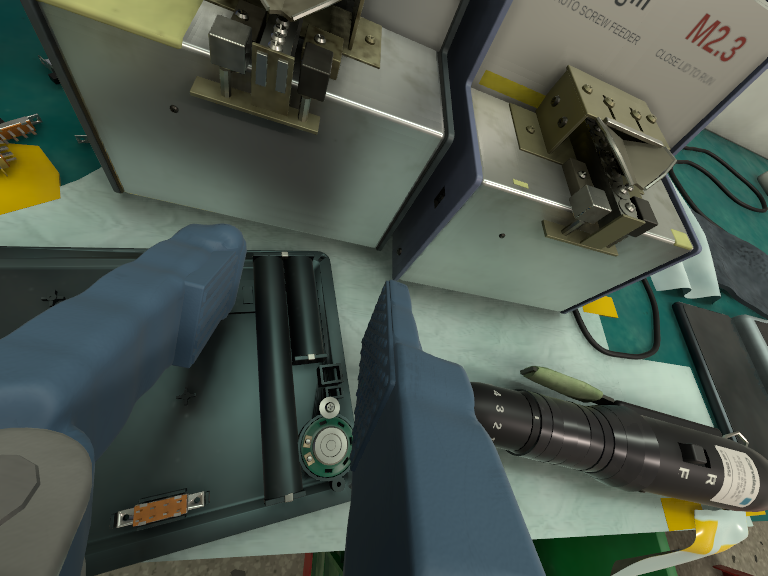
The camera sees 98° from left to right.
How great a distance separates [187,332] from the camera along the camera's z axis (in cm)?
9.2

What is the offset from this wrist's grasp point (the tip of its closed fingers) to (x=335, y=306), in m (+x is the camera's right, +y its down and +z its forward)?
(-0.020, 0.000, 0.029)

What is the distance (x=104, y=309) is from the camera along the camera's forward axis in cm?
6.5

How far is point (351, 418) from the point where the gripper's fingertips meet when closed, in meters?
0.052

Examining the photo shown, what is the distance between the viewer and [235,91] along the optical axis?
11.3 cm

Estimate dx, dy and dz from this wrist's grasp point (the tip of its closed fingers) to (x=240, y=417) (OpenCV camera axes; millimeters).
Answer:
(-54, 44, -5)

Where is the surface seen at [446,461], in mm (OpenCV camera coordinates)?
(11, 30, 57)

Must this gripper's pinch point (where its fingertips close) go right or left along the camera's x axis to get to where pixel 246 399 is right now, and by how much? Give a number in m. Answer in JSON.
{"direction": "left", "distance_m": 0.053}

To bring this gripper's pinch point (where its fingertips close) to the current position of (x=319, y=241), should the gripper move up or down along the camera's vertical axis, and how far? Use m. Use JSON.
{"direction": "up", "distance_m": 0.036}

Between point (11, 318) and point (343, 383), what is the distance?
0.427ft

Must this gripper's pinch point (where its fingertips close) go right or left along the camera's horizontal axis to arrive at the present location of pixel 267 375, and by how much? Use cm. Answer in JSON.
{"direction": "left", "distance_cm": 4.4}

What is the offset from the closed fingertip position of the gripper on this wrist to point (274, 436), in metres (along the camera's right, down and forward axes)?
(-0.038, 0.049, -0.012)

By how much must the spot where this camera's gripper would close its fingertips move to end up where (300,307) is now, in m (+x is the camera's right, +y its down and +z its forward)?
(-0.034, 0.000, 0.014)

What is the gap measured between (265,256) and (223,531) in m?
0.112

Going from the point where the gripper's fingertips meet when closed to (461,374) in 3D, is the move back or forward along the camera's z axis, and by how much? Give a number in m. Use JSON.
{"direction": "back", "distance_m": 0.058}

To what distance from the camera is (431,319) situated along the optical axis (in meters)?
0.196

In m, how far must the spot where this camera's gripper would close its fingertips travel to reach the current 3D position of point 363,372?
0.037

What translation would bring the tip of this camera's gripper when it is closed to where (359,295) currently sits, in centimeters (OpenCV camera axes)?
(-0.8, -0.5, 4.1)

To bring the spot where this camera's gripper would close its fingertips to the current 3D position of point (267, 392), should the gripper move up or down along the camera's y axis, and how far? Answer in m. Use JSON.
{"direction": "down", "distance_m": 0.034}
